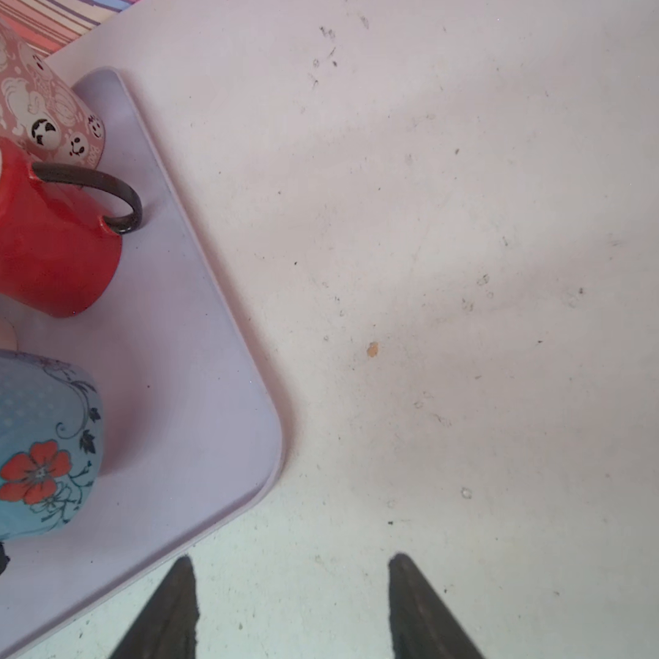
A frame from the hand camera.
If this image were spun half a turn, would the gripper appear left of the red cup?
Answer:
yes
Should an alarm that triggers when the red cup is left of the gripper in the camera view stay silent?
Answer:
no
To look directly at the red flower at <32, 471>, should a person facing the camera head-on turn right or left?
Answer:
right
